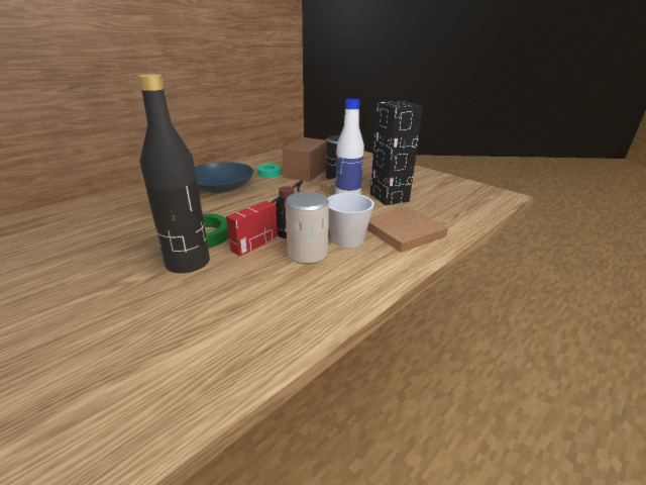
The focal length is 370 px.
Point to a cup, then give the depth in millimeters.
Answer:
(348,223), 664 millimeters

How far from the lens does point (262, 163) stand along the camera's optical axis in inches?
44.67

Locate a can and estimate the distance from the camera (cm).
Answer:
(307,226), 60.9 cm

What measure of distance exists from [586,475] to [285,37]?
5.314ft

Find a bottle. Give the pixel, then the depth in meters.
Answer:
[349, 152], 0.798 meters

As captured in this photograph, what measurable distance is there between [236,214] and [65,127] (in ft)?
1.94

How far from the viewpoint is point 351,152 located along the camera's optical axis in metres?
0.80

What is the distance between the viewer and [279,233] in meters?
0.73

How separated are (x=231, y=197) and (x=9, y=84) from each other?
0.53 meters

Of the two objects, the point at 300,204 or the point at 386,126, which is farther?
the point at 386,126

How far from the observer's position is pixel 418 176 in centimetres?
104.9

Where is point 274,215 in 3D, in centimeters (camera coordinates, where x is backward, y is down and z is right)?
(-70.0, -5.1, -9.3)

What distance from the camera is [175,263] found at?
61.2cm

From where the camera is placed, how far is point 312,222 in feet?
1.99

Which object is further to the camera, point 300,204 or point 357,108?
point 357,108

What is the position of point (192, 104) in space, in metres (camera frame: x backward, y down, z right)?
(-1.107, -0.413, -0.392)

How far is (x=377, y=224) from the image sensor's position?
2.419 ft

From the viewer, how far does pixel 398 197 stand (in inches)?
34.35

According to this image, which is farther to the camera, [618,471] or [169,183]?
[618,471]

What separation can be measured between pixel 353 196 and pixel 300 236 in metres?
0.17
